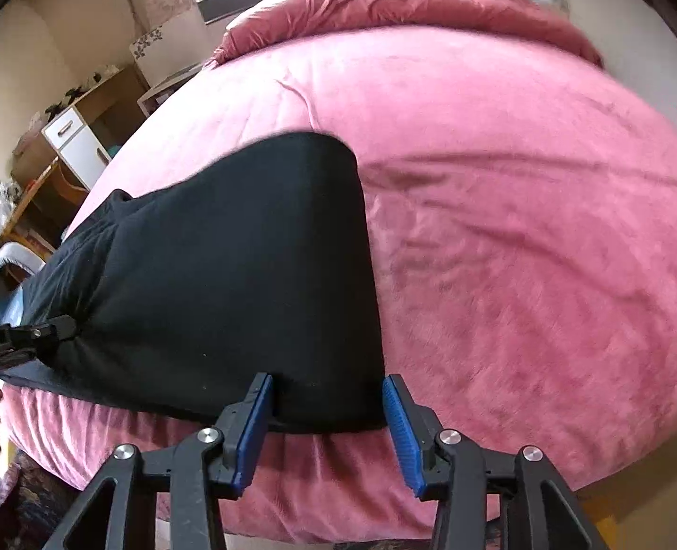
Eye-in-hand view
camera depth of point (359, 435) (cm): 13.5
depth reading for point (455, 302) (cm): 16.4
closer to camera (point (395, 293) vs point (507, 418)): point (507, 418)
deeper object, point (325, 395) vs point (385, 310): point (385, 310)
point (369, 357) distance from viewpoint (cm): 13.2
